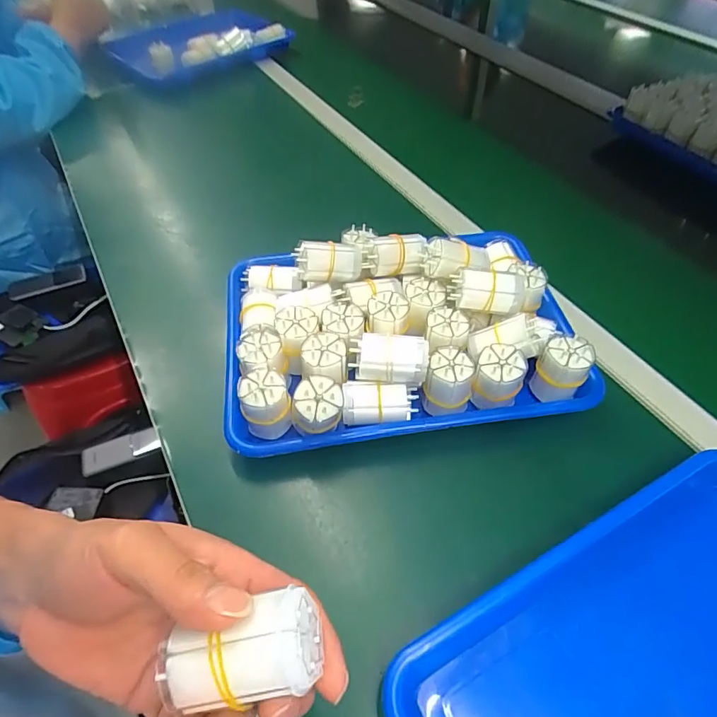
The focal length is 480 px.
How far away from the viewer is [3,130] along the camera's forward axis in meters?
0.785

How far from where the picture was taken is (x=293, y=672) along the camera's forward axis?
0.601 feet

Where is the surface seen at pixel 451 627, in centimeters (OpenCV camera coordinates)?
(5.9, 17.1, 30.7)

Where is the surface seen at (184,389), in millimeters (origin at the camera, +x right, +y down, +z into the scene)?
(-591, 107, 1638)

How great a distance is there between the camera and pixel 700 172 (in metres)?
0.699

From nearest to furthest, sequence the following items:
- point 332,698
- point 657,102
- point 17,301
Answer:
point 332,698 → point 657,102 → point 17,301

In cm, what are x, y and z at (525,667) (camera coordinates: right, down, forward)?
(10.8, 19.9, 31.1)

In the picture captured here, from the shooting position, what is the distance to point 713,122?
0.685 meters

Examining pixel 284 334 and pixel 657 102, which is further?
pixel 657 102

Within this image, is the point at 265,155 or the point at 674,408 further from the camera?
the point at 265,155

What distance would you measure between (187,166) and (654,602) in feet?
3.575

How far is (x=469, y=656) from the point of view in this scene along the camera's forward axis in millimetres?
311

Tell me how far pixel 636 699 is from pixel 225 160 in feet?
3.385

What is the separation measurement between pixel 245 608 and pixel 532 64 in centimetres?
133.5

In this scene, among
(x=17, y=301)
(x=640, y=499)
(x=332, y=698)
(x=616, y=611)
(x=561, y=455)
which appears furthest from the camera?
(x=17, y=301)

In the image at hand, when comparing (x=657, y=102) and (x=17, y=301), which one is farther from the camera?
(x=17, y=301)

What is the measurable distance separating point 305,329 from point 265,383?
0.218ft

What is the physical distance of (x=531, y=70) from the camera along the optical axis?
3.782 ft

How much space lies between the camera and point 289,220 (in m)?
1.032

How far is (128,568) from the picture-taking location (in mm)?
197

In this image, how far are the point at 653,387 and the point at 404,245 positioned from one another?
0.920ft

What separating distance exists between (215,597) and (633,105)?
2.920 feet

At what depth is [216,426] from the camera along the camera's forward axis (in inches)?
67.46
